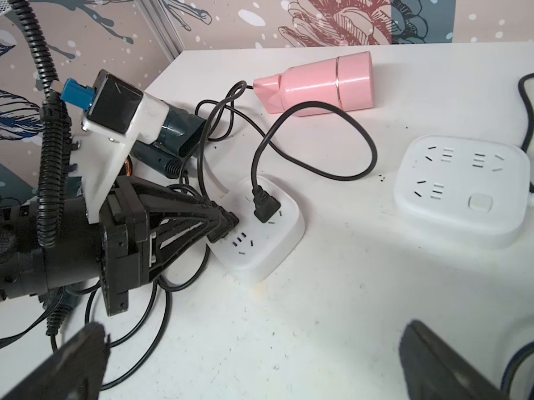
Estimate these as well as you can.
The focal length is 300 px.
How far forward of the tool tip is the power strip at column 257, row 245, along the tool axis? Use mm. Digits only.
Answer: 175
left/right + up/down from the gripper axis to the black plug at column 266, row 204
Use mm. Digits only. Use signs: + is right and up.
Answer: 11, -87
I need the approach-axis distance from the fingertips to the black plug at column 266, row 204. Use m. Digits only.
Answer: 0.202
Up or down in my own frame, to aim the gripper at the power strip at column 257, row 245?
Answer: down
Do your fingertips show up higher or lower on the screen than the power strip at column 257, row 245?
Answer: lower
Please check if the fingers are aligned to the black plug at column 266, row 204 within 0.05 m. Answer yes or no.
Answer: no
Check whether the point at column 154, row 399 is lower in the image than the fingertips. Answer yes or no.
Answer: yes
